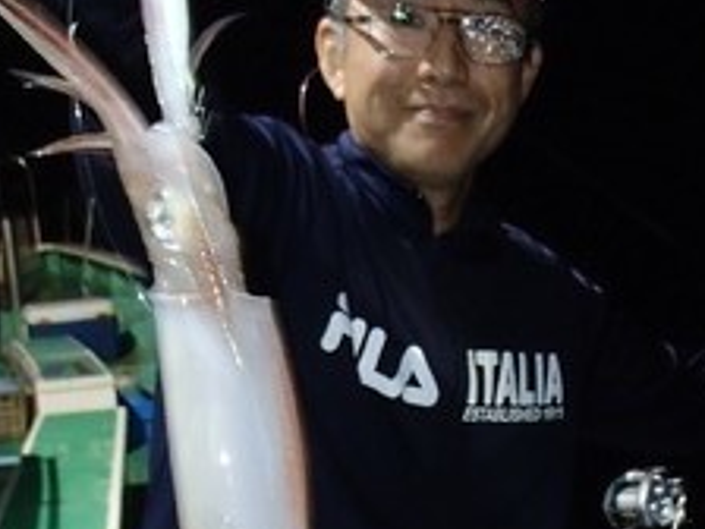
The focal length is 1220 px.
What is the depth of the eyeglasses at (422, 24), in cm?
99.0
